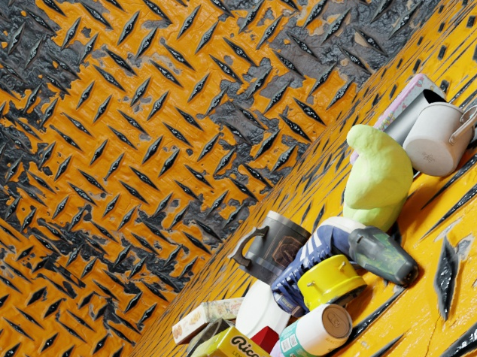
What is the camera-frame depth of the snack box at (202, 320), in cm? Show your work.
Edges: (172, 333), (243, 299)
Actual span parallel to the image plane ≈ 15.4 cm
Span in pixels = √((243 − 172)² + (333 − 299)²) = 79 px
Focal length ≈ 690 px
Distance = focal length × actual span ÷ span in pixels = 690 × 15.4 ÷ 79 = 134.5 cm
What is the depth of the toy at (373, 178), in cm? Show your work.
Edges: (381, 130), (376, 227)
Actual span parallel to the image plane ≈ 13.9 cm
Span in pixels = √((381 − 376)² + (227 − 130)²) = 97 px
Distance = focal length × actual span ÷ span in pixels = 690 × 13.9 ÷ 97 = 98.9 cm
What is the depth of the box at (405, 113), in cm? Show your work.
Edges: (433, 83), (389, 135)
Actual span parallel to the image plane ≈ 12.5 cm
Span in pixels = √((433 − 389)² + (135 − 83)²) = 68 px
Distance = focal length × actual span ÷ span in pixels = 690 × 12.5 ÷ 68 = 126.8 cm
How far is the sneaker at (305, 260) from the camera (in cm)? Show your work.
Edges: (348, 218), (282, 308)
Actual span parallel to the image plane ≈ 16.5 cm
Span in pixels = √((348 − 282)² + (308 − 218)²) = 112 px
Distance = focal length × actual span ÷ span in pixels = 690 × 16.5 ÷ 112 = 101.7 cm
